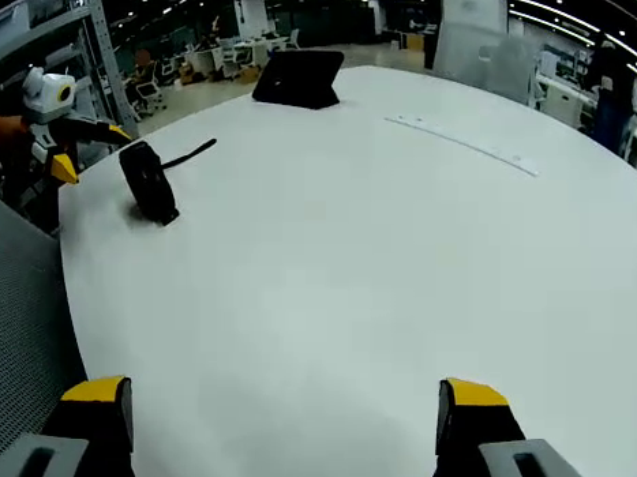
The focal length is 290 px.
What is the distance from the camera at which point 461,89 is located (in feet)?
2.28

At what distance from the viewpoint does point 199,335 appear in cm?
19.5

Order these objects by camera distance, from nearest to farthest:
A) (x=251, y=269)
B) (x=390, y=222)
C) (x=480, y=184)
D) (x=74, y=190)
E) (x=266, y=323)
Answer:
(x=266, y=323)
(x=251, y=269)
(x=390, y=222)
(x=480, y=184)
(x=74, y=190)

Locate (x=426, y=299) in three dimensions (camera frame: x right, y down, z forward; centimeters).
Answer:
(8.6, 4.7, 21.4)

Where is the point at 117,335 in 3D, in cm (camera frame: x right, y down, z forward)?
(-16.5, 8.3, 18.9)

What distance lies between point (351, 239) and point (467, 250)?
11.4 cm

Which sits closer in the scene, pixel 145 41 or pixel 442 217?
pixel 442 217

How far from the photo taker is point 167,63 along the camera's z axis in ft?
13.32

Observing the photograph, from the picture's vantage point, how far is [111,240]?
0.924ft

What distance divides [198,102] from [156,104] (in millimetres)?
1010

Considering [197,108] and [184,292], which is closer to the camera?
[184,292]

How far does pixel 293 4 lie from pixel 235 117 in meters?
6.05

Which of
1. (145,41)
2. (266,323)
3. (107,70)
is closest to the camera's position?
(266,323)

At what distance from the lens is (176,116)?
8.976 ft

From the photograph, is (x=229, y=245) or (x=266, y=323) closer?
(x=266, y=323)

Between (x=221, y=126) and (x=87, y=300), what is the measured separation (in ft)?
1.33

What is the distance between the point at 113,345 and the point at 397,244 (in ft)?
0.86

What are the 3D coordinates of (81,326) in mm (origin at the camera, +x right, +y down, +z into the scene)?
(-218, 84, 193)

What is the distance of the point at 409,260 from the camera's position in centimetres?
24.3

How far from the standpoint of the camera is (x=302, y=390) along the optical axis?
16.6 cm

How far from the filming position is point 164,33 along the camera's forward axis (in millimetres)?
4154

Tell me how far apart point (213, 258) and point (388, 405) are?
19.2 centimetres

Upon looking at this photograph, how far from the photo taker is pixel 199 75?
415.5 centimetres
